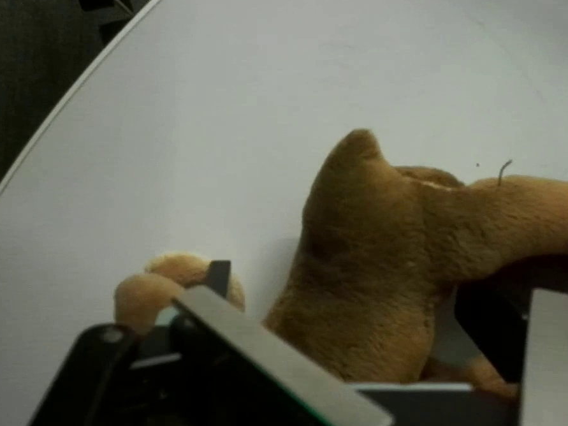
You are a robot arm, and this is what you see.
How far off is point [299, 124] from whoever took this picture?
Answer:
17.8 cm
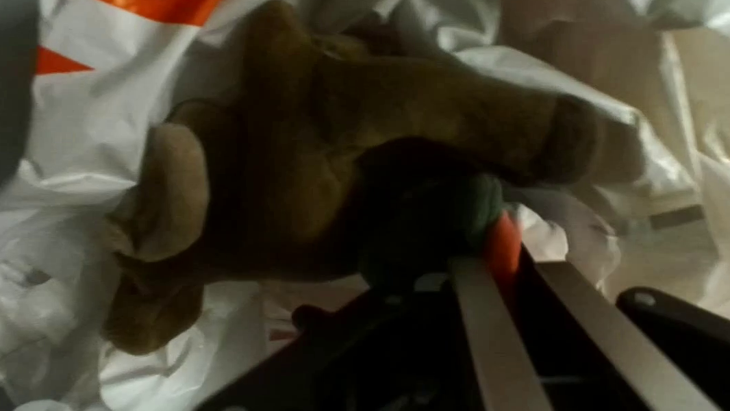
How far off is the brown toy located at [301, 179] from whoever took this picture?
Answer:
17.4 cm
